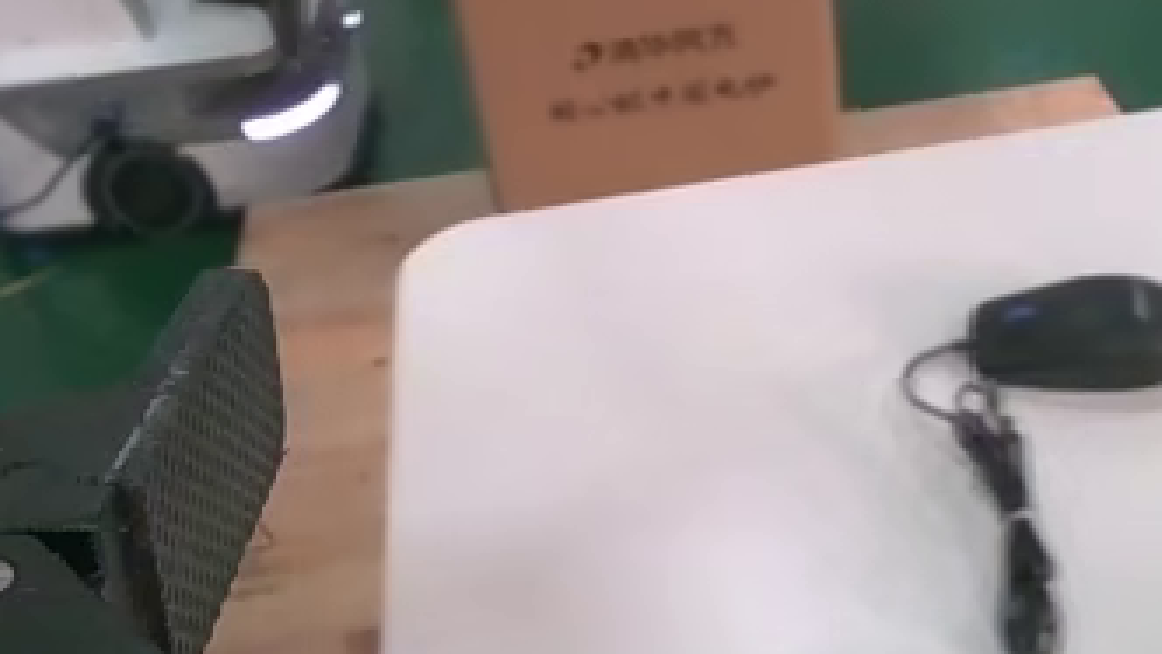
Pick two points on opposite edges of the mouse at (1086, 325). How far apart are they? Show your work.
Actual size ~ 5.0 cm
Opposite edges: (1086, 278), (1086, 389)
Size in the image = 389 - 278 = 111 px
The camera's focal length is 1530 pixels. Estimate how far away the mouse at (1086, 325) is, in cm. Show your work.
Distance = focal length * actual size / size in the image = 1530 * 5.0 / 111 = 68.9 cm
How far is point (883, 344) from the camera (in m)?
0.704
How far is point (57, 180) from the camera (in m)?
2.233
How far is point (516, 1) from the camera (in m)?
1.443
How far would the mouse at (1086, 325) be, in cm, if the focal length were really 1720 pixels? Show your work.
Distance = focal length * actual size / size in the image = 1720 * 5.0 / 111 = 77.5 cm
